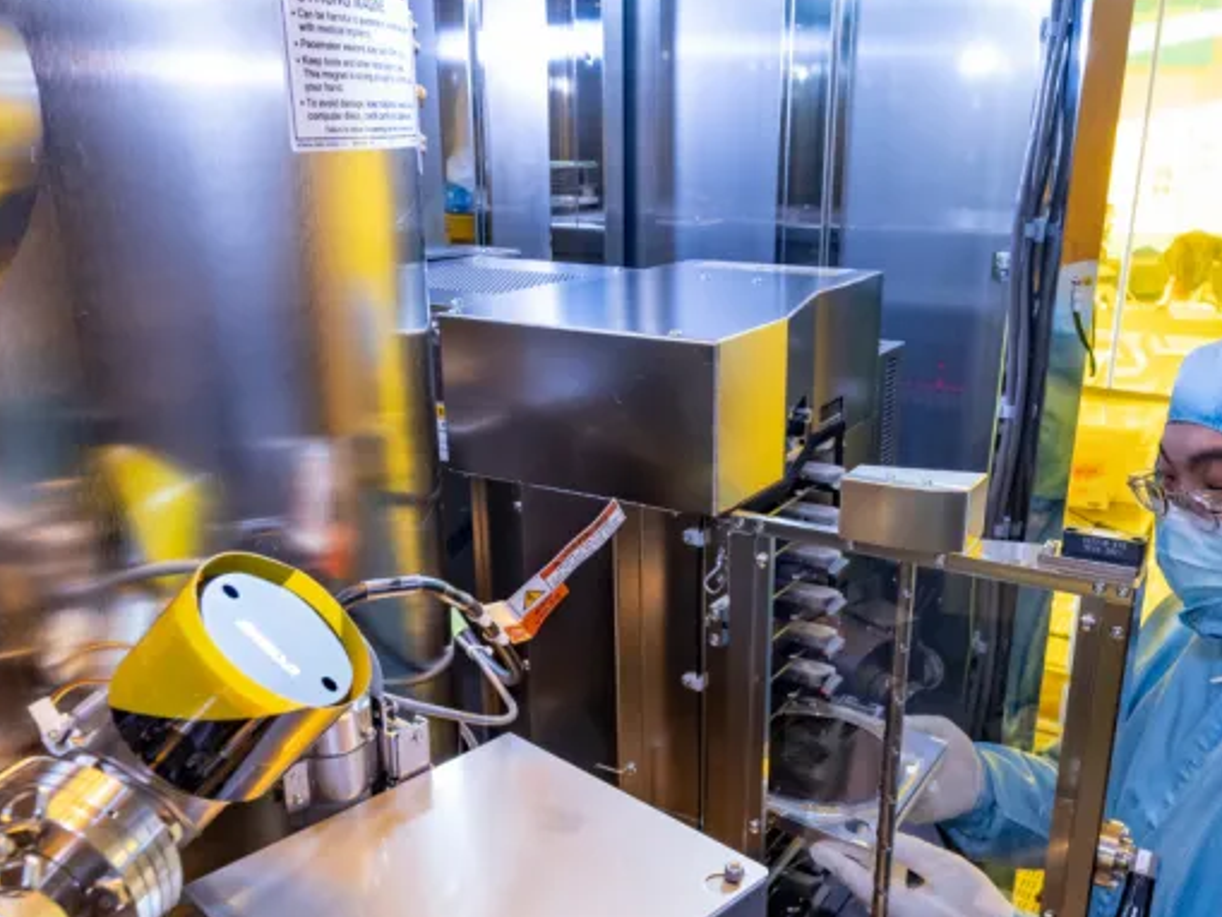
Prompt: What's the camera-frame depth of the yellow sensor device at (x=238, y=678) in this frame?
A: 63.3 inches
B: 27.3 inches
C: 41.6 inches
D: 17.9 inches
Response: B

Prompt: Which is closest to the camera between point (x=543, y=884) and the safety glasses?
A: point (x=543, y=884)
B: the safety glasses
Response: A

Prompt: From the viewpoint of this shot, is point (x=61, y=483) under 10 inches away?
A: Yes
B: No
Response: B

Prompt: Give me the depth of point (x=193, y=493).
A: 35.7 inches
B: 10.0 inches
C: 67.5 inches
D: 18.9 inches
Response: A

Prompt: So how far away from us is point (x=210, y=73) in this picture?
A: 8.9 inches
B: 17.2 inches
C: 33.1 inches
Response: C

